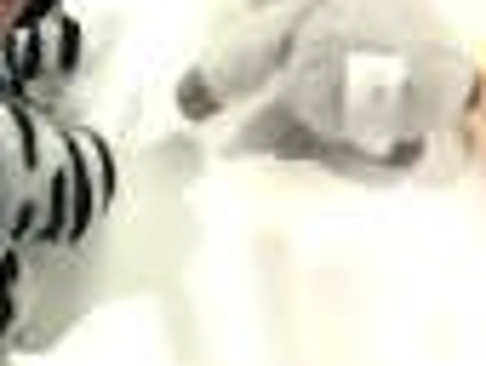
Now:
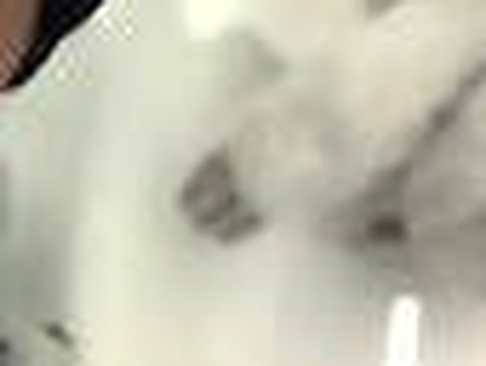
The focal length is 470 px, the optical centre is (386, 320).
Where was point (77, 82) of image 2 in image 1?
[104, 83]
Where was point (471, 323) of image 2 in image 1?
[355, 195]
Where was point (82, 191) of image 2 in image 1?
[108, 135]
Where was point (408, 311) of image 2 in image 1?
[309, 189]
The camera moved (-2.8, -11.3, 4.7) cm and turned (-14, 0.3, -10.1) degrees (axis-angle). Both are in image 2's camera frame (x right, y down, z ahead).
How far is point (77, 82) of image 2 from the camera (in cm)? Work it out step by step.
Match in image 1: (104, 83)
Lens distortion: too large to triangulate
Estimated depth ≈ 9.8 cm
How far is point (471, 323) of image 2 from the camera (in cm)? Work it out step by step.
Match in image 1: (355, 195)
Lens distortion: small
Without the rotation = (355, 195) rotated by (14, -0.3, 10.1) degrees = (385, 57)
Shift in y = 57 - 323 = -266 px
Pixels from centre = 57 - 320 = -263 px
Depth = (focal length × move down - pixels from centre × move ahead) / shift = (470 × (-11.3) - (-263) × 4.7) / (-266) = (-5311 - (-1236.1)) / (-266) = -4074.9 / (-266) = 15.3 cm
